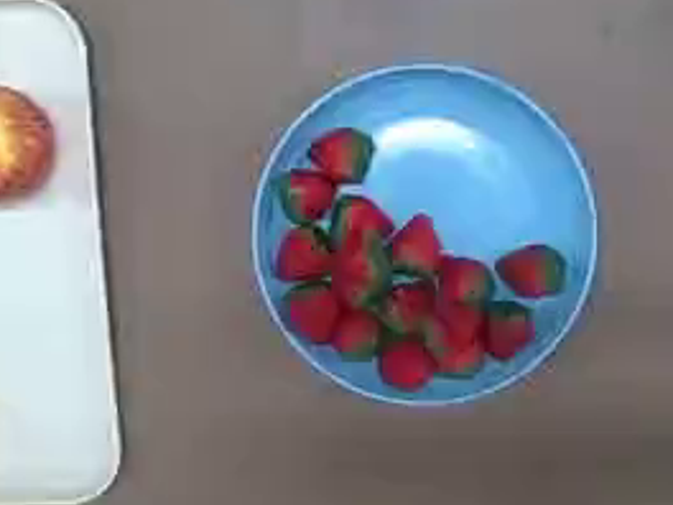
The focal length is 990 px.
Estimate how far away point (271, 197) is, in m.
0.57
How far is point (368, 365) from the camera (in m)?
0.58
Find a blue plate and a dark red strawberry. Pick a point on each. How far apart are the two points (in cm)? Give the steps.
Blue plate: at (470, 154), depth: about 57.7 cm
Dark red strawberry: at (531, 269), depth: about 56.6 cm
Offset across the image: about 7.5 cm
Depth offset = 57.7 - 56.6 = 1.1 cm
Straight-line distance = sqrt(offset across the image^2 + depth offset^2) = sqrt(7.5^2 + 1.1^2) = 7.6 cm
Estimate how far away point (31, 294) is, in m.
0.59
